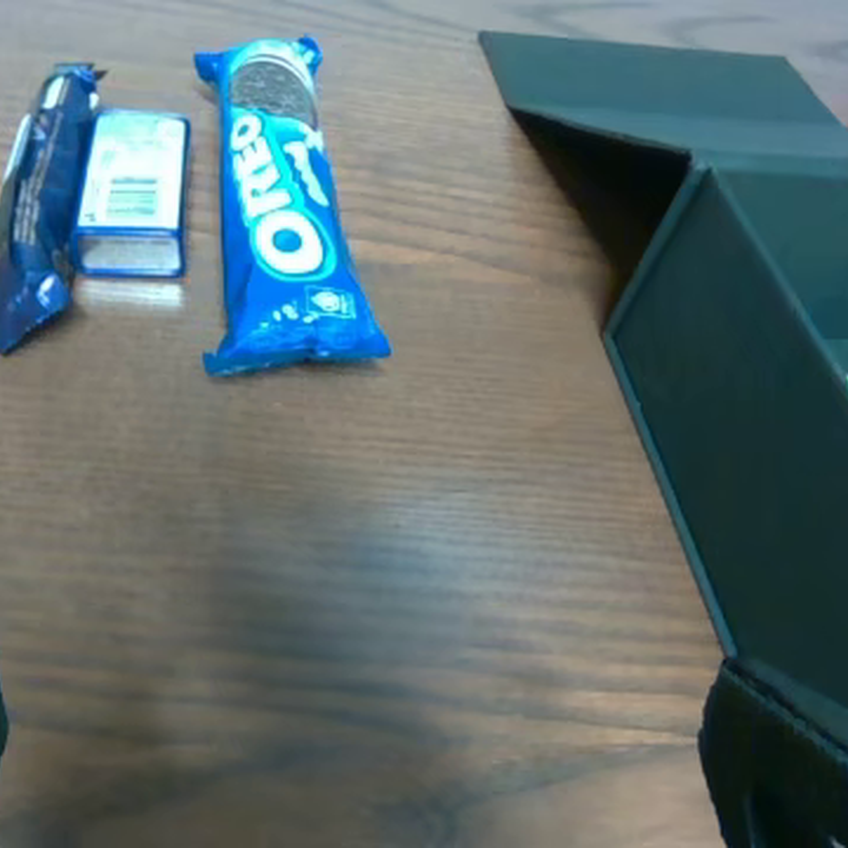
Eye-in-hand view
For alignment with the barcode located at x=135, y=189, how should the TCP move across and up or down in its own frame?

Go 7.9 centimeters to the left and 2.6 centimeters up.

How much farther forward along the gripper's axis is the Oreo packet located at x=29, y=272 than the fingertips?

17.2 centimeters more.

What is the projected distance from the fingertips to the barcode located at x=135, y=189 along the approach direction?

22.3 centimeters.

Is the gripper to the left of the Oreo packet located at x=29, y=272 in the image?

no

